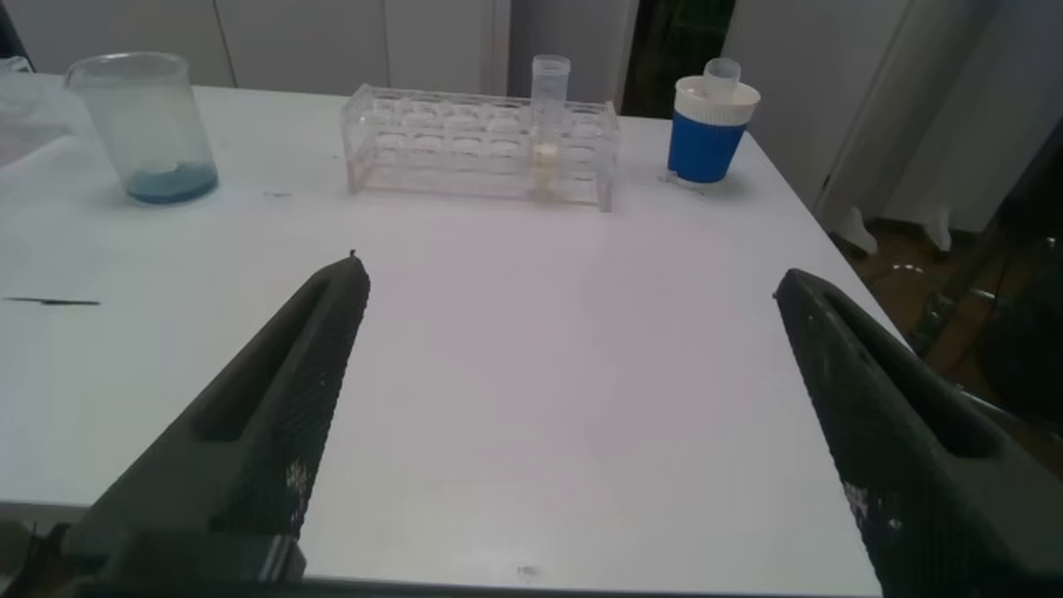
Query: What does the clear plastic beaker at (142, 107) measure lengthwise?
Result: Around 0.120m.
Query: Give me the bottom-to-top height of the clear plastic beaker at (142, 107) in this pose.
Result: Around 0.101m.
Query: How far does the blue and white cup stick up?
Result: Around 0.086m.
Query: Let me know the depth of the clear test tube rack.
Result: Around 0.504m.
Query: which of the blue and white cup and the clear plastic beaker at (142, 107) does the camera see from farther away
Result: The blue and white cup.
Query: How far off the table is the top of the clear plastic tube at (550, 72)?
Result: Around 0.115m.
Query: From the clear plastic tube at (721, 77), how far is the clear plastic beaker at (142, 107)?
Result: Around 0.480m.
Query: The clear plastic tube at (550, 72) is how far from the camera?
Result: Around 0.443m.
